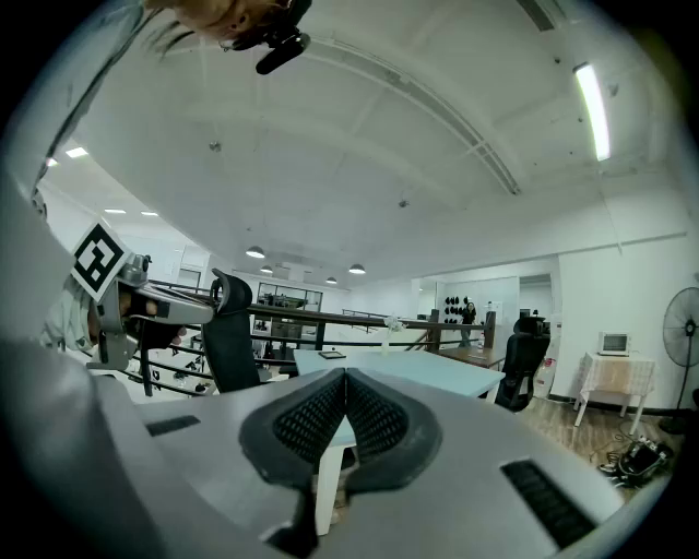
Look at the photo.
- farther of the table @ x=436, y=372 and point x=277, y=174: point x=277, y=174
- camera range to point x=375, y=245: 5.17m
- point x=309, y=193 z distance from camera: 3.21m
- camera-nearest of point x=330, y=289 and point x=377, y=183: point x=377, y=183
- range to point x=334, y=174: 2.71m
